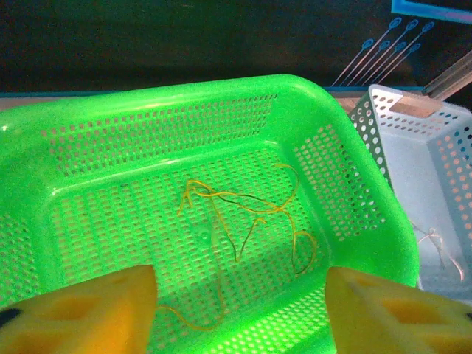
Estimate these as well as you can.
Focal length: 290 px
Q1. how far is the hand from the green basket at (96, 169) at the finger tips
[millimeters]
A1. About 259 millimetres straight-line.

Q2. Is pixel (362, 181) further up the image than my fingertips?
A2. Yes.

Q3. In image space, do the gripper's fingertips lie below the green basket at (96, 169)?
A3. Yes.

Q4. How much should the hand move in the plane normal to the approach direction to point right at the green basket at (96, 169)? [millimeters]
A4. You'd move 152 millimetres left and 57 millimetres down.

